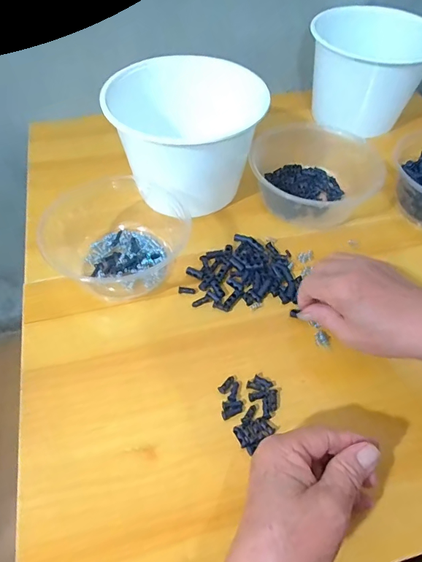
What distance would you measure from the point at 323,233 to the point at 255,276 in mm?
102

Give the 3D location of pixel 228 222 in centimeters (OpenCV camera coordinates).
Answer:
(1.9, -6.5, 45.0)

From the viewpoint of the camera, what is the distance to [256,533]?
21.8 cm

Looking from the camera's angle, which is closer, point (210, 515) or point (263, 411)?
point (210, 515)

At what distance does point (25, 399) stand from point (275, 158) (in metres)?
0.373

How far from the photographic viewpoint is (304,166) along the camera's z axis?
49.4cm

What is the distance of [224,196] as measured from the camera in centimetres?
43.4

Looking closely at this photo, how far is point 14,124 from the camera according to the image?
602 mm

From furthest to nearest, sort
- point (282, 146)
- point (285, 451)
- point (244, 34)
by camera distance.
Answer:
point (244, 34), point (282, 146), point (285, 451)

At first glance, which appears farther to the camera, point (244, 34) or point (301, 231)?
point (244, 34)

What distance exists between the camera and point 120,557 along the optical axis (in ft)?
0.864

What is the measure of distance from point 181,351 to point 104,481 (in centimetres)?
11.7

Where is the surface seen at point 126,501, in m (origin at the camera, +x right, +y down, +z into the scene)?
(-0.058, 0.152, 0.280)

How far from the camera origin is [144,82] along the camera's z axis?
16.60 inches

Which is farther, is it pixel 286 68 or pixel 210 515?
pixel 286 68

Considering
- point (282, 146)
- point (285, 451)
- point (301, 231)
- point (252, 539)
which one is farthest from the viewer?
point (282, 146)

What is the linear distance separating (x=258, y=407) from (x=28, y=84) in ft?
1.819

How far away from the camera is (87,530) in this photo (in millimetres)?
267

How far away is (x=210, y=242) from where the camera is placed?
0.429m

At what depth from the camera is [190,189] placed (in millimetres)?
414

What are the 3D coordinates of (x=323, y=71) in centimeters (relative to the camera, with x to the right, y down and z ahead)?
(14.4, -26.7, 51.9)

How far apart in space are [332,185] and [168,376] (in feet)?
0.972

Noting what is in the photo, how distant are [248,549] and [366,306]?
0.588ft
